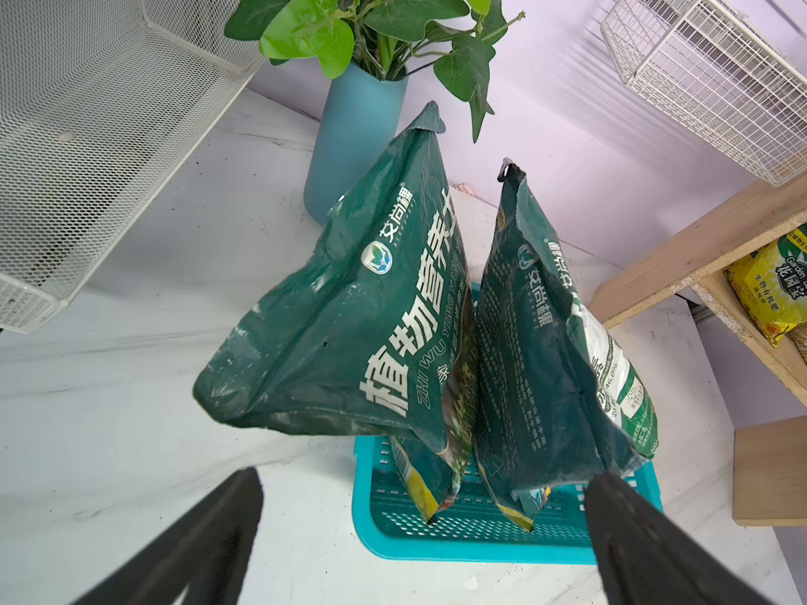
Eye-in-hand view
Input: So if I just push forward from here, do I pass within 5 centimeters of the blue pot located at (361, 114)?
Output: No.
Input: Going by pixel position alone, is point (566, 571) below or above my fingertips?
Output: Below.
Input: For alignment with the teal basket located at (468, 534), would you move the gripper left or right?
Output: Right.
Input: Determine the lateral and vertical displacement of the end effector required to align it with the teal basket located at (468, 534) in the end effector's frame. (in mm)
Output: 32 millimeters to the right; 217 millimeters down.
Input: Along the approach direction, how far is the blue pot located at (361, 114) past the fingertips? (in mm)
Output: 334 millimeters.
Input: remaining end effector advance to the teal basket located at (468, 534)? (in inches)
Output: 4.5 inches.
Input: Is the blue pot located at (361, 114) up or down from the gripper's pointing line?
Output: Up.
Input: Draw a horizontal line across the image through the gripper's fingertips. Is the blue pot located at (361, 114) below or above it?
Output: Above.
